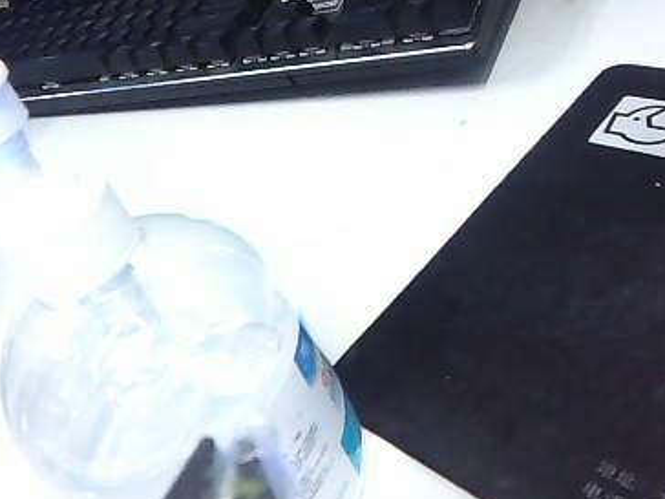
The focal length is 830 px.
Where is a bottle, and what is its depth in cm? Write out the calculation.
Position in the image: (156, 340)
Edges: (5, 402), (247, 246)
Span in pixels = √((247 − 5)² + (402 − 246)²) = 288 px
True span ≈ 7.4 cm
Distance = focal length × true span ÷ span in pixels = 830 × 7.4 ÷ 288 = 21.3 cm
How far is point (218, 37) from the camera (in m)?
0.47
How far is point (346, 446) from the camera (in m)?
0.24
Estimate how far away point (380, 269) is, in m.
0.33
